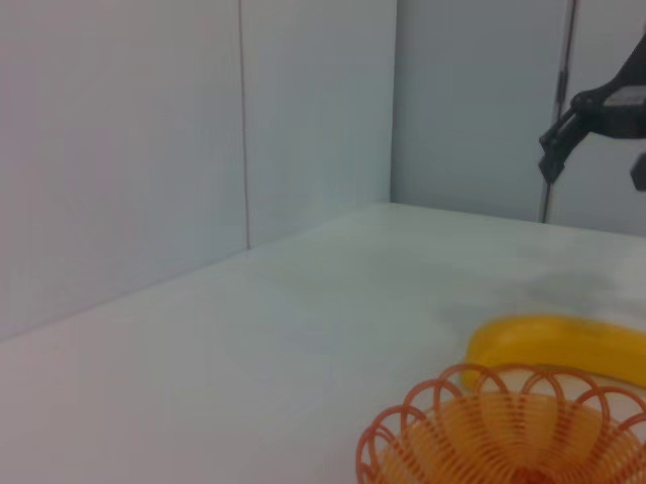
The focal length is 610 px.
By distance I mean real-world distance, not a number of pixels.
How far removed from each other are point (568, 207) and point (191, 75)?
0.615 m

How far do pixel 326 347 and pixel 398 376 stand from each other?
0.075 m

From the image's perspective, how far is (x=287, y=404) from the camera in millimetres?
438

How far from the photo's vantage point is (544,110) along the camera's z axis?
0.944m

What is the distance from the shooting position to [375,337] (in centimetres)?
54.5

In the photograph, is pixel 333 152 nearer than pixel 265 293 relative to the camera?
No

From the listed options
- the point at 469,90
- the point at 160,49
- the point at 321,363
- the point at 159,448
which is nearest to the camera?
the point at 159,448

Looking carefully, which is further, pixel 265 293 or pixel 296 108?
pixel 296 108

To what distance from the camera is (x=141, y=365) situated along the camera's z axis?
0.497 metres

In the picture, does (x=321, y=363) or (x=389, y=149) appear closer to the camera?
(x=321, y=363)

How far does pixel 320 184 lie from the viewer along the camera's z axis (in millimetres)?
910

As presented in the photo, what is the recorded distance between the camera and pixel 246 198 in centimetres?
77.7

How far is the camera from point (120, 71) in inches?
23.07

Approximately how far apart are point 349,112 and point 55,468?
695 mm

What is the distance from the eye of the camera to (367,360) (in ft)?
1.649

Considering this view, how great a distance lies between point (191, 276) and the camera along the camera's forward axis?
27.64 inches

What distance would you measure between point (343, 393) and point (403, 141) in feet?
2.348

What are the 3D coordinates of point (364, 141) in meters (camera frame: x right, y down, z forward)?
(0.079, -0.168, 0.997)

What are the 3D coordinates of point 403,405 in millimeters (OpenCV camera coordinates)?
(48, 90, 342)

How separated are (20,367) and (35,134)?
0.638ft

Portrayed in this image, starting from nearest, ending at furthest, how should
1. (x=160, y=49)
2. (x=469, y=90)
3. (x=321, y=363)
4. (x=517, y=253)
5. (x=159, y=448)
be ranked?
(x=159, y=448)
(x=321, y=363)
(x=160, y=49)
(x=517, y=253)
(x=469, y=90)

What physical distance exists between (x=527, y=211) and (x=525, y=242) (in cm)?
18.6

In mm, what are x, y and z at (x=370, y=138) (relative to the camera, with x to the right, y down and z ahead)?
(90, -175, 1011)
